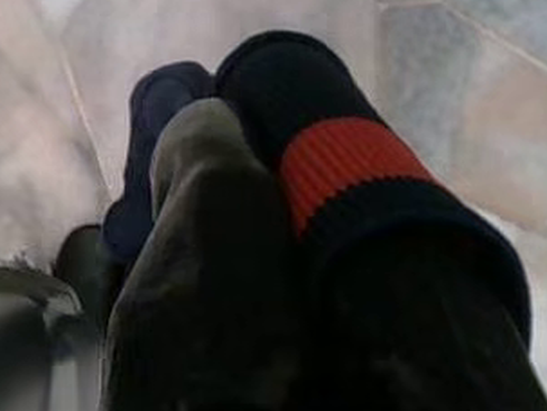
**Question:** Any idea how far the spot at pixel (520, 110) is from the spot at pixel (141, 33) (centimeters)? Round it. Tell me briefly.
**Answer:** 34 cm or so.

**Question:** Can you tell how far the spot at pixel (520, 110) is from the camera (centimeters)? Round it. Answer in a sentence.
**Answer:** I'd estimate 68 cm.

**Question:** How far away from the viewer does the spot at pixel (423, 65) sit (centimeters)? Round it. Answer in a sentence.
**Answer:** That's 66 cm.

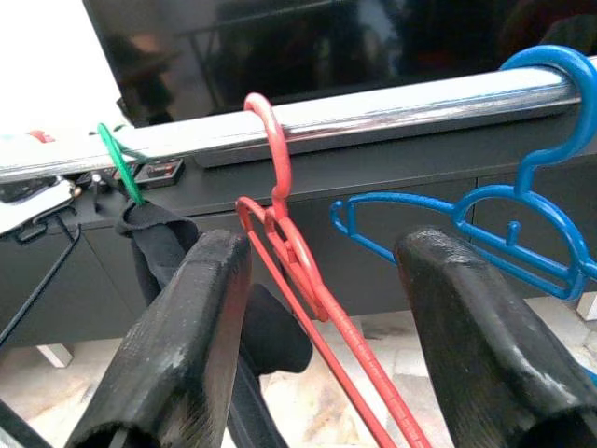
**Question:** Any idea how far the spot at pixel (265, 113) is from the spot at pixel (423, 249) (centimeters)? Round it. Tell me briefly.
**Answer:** 12 cm or so.

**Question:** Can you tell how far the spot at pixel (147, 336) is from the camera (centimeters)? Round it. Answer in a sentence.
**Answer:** I'd estimate 6 cm.

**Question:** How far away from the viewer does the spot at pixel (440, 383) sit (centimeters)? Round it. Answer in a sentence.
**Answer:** That's 8 cm.

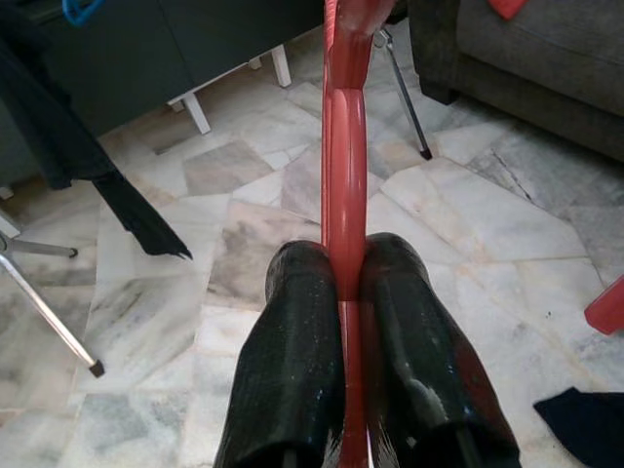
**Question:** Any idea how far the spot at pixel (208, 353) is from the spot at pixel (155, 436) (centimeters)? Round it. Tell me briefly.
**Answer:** 20 cm or so.

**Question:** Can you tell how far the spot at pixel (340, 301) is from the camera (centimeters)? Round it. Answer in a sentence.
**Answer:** I'd estimate 9 cm.

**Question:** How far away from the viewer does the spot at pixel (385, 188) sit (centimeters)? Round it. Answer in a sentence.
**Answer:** That's 118 cm.

